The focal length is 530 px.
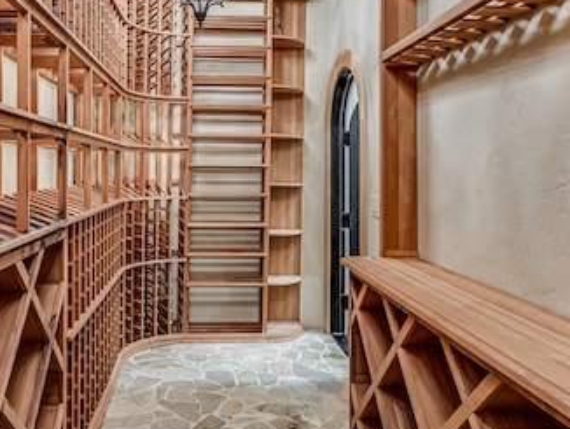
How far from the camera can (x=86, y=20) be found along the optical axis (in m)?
2.54

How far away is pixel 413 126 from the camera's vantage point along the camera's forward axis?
2884mm

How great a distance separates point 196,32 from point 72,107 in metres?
1.39

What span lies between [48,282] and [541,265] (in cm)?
187

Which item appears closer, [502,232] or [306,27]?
[502,232]

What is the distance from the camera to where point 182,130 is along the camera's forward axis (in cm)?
468

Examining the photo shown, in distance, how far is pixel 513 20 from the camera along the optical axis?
2009 mm

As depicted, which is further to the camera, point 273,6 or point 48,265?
point 273,6

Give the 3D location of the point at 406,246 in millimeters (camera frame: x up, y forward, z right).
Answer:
(-156, 2948, 630)

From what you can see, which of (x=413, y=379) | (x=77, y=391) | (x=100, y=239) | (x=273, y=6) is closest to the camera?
(x=413, y=379)

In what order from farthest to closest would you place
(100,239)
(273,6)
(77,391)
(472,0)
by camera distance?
(273,6), (100,239), (77,391), (472,0)

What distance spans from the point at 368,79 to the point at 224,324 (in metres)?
2.59

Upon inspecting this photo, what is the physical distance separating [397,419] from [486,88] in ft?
4.58

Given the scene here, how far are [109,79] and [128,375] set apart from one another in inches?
80.6

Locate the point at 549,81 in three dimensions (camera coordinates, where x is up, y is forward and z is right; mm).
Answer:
(445, 1828, 857)

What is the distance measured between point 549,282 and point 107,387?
2.61 meters

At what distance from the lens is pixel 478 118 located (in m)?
2.29

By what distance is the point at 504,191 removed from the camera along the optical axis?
2.13 meters

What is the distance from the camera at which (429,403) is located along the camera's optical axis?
1996 mm

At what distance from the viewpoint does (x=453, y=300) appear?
6.63 ft

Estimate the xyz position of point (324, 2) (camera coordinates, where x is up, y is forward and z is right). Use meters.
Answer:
(1.97, 4.82, 0.35)

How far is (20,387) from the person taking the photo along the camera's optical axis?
185 cm

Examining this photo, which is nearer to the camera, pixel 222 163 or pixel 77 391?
pixel 77 391
